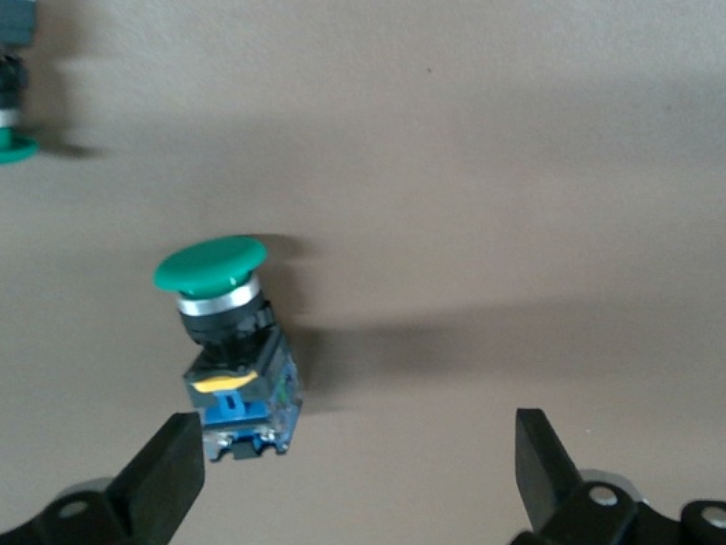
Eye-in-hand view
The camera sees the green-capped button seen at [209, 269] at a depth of 180 mm.
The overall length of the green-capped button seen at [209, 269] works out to 39 mm.
